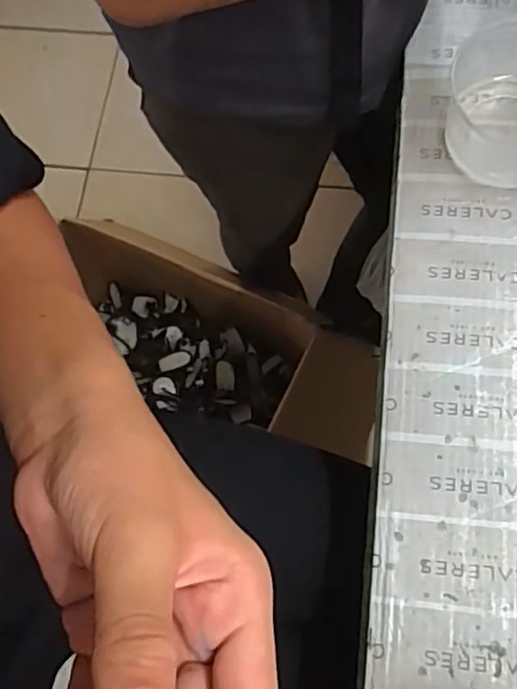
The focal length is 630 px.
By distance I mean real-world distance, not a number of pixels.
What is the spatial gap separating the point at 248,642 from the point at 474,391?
0.31 m

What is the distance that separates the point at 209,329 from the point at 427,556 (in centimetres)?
92.9

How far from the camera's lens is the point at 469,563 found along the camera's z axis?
41.0 cm

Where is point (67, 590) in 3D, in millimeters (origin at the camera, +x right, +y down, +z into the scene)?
(-67, 88, 224)

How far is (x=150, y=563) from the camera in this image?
0.594ft

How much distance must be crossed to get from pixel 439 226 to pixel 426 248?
0.02 metres

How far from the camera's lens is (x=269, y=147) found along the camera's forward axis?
0.66 m

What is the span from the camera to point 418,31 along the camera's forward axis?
1.856ft

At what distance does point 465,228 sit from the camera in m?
0.50

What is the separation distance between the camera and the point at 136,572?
17.9 centimetres

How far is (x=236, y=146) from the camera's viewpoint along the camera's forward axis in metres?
0.67

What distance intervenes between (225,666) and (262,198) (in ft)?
2.24

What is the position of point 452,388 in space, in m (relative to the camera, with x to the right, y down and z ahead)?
(0.142, 0.034, 0.453)

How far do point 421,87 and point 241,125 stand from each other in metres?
0.17

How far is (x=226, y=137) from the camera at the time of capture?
2.127ft

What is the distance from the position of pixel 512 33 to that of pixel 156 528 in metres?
0.48

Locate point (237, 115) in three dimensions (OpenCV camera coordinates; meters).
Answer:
(-0.017, -0.209, 0.594)

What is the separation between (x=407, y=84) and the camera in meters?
0.55
